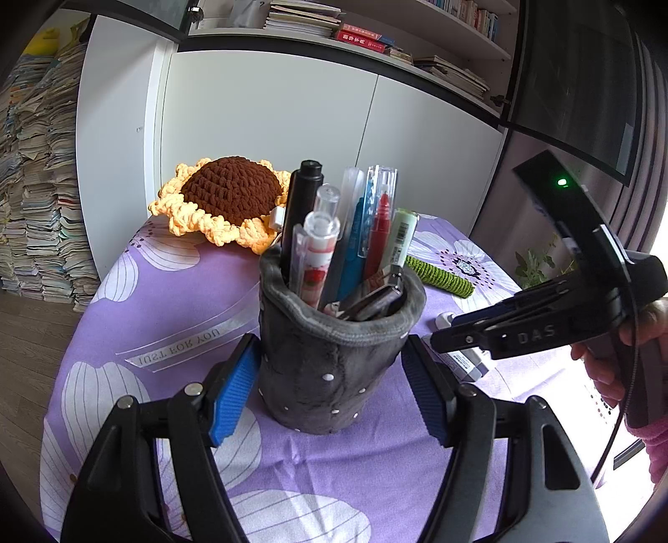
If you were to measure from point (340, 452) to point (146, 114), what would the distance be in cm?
67.1

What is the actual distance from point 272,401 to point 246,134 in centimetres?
59.6

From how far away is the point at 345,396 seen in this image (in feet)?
0.34

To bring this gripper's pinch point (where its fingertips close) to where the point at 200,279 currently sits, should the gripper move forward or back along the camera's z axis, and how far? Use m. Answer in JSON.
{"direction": "forward", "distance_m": 0.093}

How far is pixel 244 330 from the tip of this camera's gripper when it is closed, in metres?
0.09

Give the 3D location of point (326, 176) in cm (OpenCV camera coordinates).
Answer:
(-2.4, -25.6, 65.0)

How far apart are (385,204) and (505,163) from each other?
0.97 metres

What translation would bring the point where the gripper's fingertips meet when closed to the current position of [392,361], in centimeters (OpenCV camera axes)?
(2.4, 0.2, -2.9)

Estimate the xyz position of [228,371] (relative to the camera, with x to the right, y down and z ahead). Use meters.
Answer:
(-0.039, 0.036, 0.083)

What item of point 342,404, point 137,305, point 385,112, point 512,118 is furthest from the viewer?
point 512,118

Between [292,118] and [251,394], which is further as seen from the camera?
[292,118]

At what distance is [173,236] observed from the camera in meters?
0.27

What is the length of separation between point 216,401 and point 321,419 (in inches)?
2.70

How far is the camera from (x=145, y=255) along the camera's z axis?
227 millimetres

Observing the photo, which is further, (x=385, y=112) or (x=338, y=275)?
(x=385, y=112)

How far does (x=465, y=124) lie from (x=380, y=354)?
83.6 cm

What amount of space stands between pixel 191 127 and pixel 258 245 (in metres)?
0.46

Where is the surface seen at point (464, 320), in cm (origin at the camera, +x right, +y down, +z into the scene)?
(10.9, 4.0, 19.4)

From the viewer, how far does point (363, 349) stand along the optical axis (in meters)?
0.08

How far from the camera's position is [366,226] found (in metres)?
0.11

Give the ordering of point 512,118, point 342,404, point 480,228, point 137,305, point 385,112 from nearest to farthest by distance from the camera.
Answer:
point 342,404
point 137,305
point 385,112
point 512,118
point 480,228

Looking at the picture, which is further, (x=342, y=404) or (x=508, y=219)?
(x=508, y=219)

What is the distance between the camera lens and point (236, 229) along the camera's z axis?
24.7 centimetres

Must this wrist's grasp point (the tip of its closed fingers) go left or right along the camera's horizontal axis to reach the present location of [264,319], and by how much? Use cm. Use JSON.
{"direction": "left", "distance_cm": 2.7}

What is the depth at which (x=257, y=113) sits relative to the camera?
1.644 feet

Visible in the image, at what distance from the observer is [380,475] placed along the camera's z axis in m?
0.12

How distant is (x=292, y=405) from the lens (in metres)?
0.11
